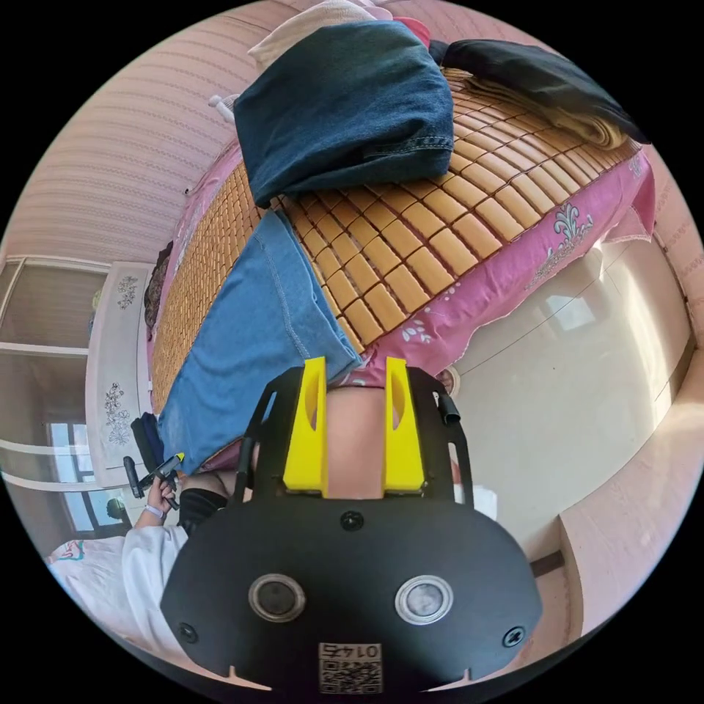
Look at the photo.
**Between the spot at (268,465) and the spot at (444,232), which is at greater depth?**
spot at (444,232)

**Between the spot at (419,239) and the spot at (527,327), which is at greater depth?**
spot at (527,327)

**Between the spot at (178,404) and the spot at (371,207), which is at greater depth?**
spot at (178,404)

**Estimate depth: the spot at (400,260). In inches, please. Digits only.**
6.6

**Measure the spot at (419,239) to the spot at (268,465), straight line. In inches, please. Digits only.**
7.6

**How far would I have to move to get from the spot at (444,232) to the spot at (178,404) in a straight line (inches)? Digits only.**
30.7

